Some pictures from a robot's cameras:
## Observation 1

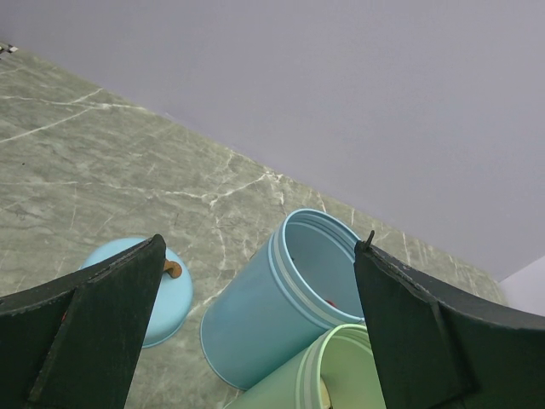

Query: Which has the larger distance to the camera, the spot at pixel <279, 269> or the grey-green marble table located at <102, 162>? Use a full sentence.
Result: As for the spot at pixel <279, 269> and the grey-green marble table located at <102, 162>, the farther away is the grey-green marble table located at <102, 162>.
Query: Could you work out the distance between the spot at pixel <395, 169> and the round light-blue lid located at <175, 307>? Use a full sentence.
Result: Taking depth into account, the spot at pixel <395, 169> and the round light-blue lid located at <175, 307> are 50 centimetres apart.
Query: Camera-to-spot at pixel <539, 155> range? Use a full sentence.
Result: The distance between the camera and the spot at pixel <539, 155> comes out to 63 centimetres.
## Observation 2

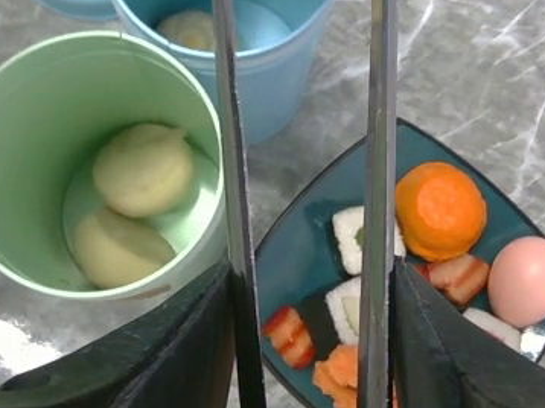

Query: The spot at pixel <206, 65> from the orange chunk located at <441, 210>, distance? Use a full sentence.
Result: The orange chunk located at <441, 210> lies at a distance from the spot at pixel <206, 65> of about 18 centimetres.
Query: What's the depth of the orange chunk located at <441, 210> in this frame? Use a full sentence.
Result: The distance between the camera and the orange chunk located at <441, 210> comes out to 36 centimetres.
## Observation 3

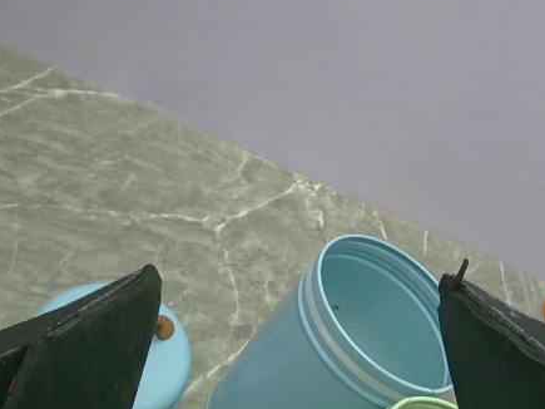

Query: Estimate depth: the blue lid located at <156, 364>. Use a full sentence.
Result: Looking through the camera, the blue lid located at <156, 364> is about 33 centimetres away.
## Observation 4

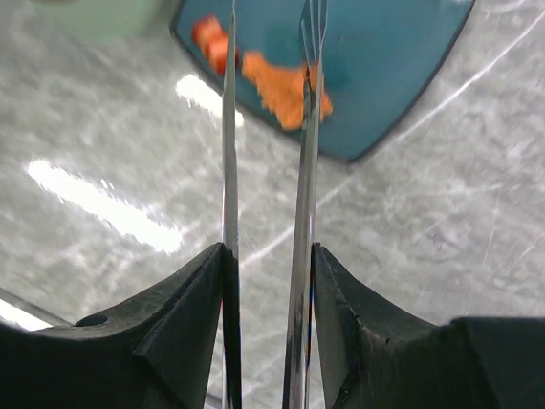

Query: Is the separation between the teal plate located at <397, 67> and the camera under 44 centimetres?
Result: Yes.
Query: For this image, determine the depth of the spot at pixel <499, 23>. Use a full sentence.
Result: The spot at pixel <499, 23> is at a depth of 30 centimetres.
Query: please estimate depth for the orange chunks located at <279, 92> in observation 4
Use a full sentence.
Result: The distance between the camera and the orange chunks located at <279, 92> in observation 4 comes out to 26 centimetres.
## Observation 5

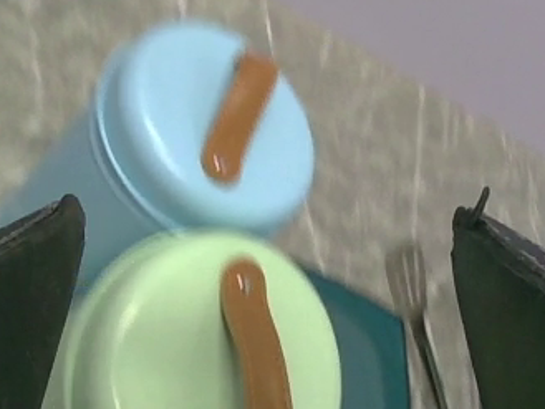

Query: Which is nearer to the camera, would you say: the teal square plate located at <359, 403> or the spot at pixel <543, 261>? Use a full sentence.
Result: Measured from the camera, the closer of the teal square plate located at <359, 403> and the spot at pixel <543, 261> is the spot at pixel <543, 261>.
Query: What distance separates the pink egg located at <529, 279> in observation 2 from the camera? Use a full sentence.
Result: The pink egg located at <529, 279> in observation 2 lies at roughly 35 centimetres from the camera.
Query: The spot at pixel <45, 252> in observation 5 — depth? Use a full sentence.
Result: Looking through the camera, the spot at pixel <45, 252> in observation 5 is about 13 centimetres away.
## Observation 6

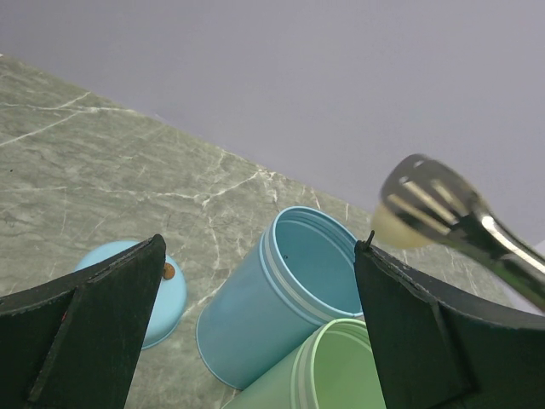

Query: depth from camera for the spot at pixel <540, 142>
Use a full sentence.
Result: From where the picture was taken, the spot at pixel <540, 142> is about 63 centimetres away.
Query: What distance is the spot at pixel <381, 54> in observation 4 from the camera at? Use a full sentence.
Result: Measured from the camera, the spot at pixel <381, 54> in observation 4 is 28 centimetres away.
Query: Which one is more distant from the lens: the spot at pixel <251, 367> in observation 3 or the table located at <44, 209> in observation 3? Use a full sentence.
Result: Between the table located at <44, 209> in observation 3 and the spot at pixel <251, 367> in observation 3, the one that lies farther from the camera is the table located at <44, 209> in observation 3.
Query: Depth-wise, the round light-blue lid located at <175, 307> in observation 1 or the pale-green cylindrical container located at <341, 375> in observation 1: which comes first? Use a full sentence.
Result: Comparing the round light-blue lid located at <175, 307> in observation 1 and the pale-green cylindrical container located at <341, 375> in observation 1, the smaller distance from the camera belongs to the pale-green cylindrical container.
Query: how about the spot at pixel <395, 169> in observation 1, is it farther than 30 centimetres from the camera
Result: Yes.
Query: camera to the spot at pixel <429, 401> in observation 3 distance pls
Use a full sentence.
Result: The spot at pixel <429, 401> in observation 3 has a depth from the camera of 23 centimetres.
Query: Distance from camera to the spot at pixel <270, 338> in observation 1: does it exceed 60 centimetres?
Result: No.
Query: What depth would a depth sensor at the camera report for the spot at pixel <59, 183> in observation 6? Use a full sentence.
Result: The distance from the camera to the spot at pixel <59, 183> in observation 6 is 37 centimetres.
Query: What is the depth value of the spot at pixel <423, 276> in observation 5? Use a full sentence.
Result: Relative to the camera, the spot at pixel <423, 276> in observation 5 sits at a depth of 62 centimetres.
